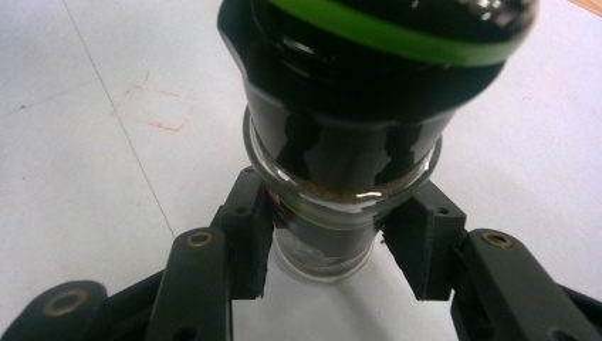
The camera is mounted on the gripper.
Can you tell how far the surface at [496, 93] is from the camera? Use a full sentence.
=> The distance between the lens and the surface at [496, 93] is 17.3 cm.
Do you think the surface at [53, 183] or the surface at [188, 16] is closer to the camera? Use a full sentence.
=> Of the surface at [53, 183] and the surface at [188, 16], nearest the camera position is the surface at [53, 183].
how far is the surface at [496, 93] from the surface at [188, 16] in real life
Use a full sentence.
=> Measured point to point, the surface at [188, 16] and the surface at [496, 93] are 20.2 cm apart.
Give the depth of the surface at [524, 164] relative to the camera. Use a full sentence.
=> From where the picture was taken, the surface at [524, 164] is about 15.0 cm away.
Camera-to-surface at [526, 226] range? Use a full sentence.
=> The distance from the camera to the surface at [526, 226] is 13.4 cm.
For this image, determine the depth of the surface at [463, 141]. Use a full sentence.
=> The estimated depth of the surface at [463, 141] from the camera is 15.7 cm.
